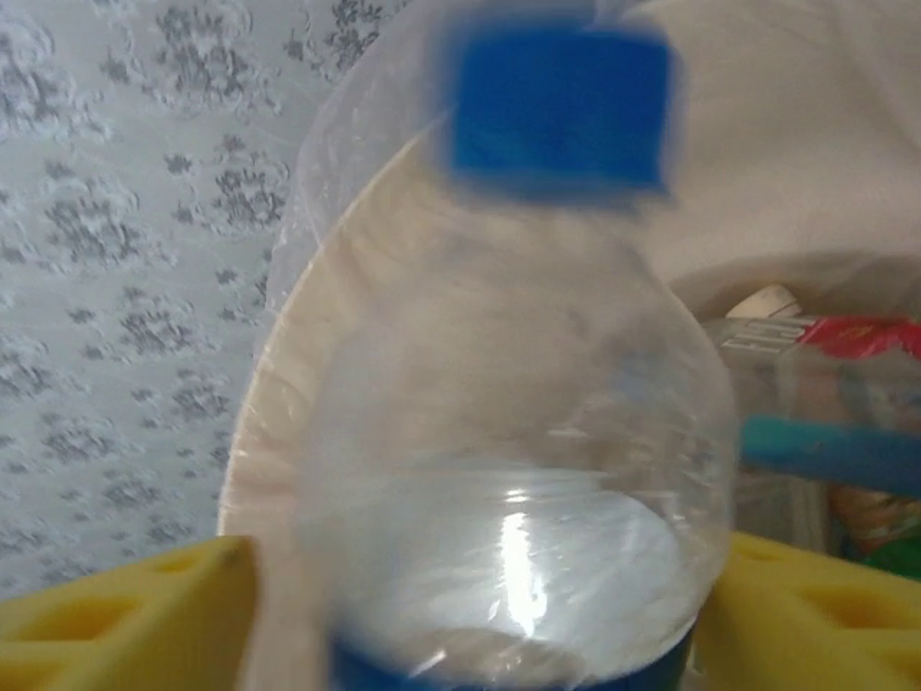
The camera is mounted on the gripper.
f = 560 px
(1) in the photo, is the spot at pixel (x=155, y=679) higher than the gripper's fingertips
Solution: No
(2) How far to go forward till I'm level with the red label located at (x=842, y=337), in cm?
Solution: ~14.4 cm
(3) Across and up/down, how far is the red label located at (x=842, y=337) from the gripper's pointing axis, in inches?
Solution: Right 6.3 in, then down 1.0 in
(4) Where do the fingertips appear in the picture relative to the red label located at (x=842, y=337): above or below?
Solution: Below
